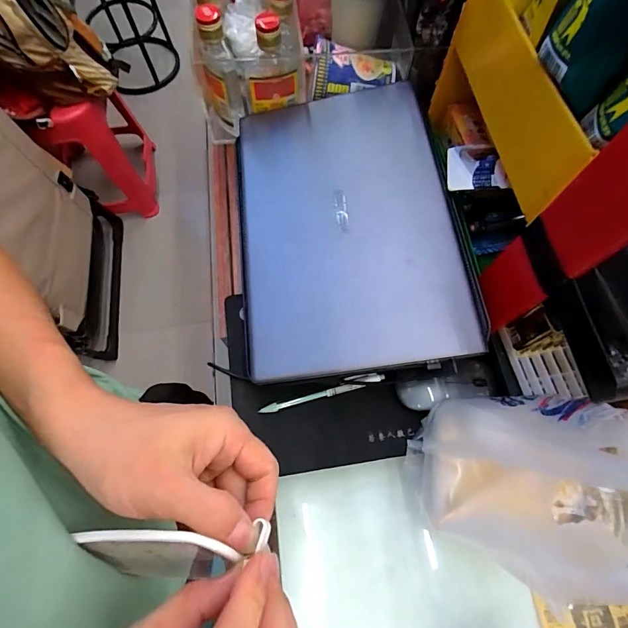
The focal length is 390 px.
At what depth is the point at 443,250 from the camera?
40.3 cm

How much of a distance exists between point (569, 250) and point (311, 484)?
32.9cm

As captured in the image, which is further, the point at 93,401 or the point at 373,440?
the point at 373,440

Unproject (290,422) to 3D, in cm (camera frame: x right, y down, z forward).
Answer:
(-2.5, 11.6, 41.3)

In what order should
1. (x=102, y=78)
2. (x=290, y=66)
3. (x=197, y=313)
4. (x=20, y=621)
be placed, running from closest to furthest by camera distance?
1. (x=20, y=621)
2. (x=290, y=66)
3. (x=102, y=78)
4. (x=197, y=313)

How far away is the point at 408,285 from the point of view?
39.0 centimetres

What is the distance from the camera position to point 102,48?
41.06 inches

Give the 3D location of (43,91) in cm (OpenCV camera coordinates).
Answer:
(-74.0, -60.8, 105.7)

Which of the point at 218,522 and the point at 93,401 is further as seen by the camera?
the point at 93,401

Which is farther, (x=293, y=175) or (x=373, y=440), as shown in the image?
(x=293, y=175)

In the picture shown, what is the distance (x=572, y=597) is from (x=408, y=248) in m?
0.295

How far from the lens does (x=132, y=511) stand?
0.649ft

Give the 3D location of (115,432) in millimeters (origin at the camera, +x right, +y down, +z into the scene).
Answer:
(-106, 63, 206)

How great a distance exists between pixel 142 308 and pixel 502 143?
1357mm

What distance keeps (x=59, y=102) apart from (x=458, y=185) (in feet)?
3.905

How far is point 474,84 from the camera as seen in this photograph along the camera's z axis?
502 millimetres

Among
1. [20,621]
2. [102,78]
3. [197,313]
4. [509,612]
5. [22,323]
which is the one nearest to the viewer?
[20,621]

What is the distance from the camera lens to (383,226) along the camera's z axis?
41.6 centimetres

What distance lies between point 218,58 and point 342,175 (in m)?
0.199

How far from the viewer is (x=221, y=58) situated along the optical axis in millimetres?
455

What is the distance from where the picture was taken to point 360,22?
512mm

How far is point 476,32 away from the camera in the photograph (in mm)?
433

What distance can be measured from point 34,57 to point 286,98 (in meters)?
0.885
